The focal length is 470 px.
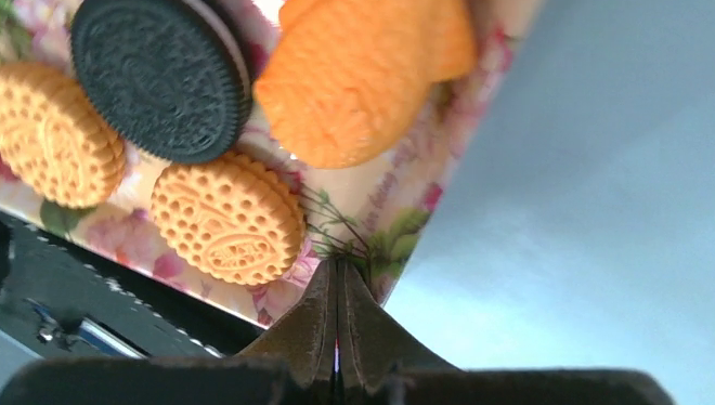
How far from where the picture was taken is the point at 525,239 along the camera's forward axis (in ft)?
0.395

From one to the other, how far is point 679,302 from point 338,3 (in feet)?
0.355

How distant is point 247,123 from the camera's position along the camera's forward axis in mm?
125

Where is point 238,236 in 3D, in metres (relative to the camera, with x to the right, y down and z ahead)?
(-0.035, 0.010, 0.137)

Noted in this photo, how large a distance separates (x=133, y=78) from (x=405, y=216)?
0.254 ft

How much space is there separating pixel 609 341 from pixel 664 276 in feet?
0.092

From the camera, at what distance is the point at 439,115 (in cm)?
11.0

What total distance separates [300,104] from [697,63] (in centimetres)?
7.5

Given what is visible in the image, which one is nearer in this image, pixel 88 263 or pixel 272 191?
pixel 272 191

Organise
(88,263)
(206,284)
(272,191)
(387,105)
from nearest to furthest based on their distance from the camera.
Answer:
(387,105) → (272,191) → (206,284) → (88,263)

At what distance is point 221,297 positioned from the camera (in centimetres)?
15.9

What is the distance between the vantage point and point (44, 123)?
0.133m

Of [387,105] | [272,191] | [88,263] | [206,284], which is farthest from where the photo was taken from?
[88,263]

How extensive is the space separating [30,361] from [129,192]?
0.209 meters

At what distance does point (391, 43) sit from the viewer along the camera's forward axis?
3.52 inches

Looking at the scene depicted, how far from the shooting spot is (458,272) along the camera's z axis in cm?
13.4

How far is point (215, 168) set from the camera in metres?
0.128

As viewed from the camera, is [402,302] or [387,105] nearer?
[387,105]

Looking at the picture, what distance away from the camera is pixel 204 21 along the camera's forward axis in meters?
0.104

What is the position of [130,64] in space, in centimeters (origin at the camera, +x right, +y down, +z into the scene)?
(-5.5, -3.4, 11.2)

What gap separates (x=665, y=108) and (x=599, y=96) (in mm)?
12

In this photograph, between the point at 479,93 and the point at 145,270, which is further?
the point at 145,270

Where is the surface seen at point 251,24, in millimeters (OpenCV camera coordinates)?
(-25, -42, 109)
